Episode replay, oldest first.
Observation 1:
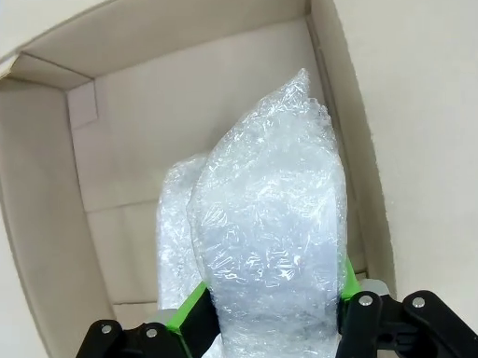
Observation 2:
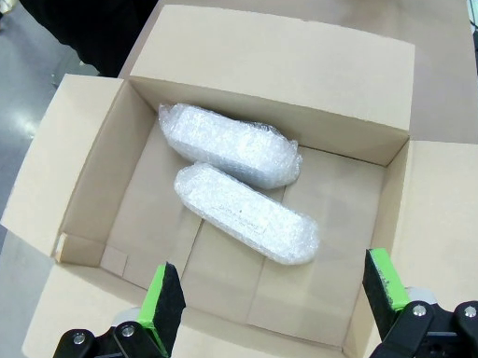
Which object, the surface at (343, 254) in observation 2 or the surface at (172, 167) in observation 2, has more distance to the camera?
The surface at (172, 167) in observation 2.
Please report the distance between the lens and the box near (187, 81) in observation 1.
276mm.
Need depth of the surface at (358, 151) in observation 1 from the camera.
195mm.
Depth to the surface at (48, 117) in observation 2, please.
411mm.
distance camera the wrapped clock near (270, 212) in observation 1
113mm.
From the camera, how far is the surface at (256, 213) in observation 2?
355mm.
